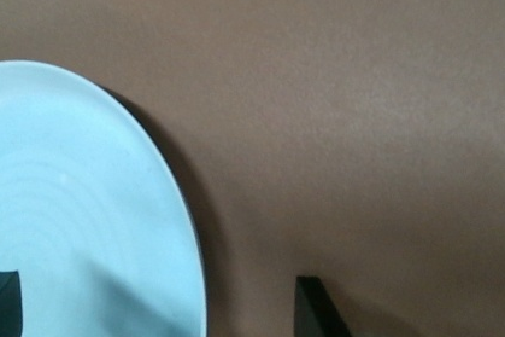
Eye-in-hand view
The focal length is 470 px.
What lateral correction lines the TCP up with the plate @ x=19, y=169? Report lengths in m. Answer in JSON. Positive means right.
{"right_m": -0.064}
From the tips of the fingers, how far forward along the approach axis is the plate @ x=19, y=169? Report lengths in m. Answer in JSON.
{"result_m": 0.044}
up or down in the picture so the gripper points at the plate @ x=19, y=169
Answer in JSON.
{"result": "up"}
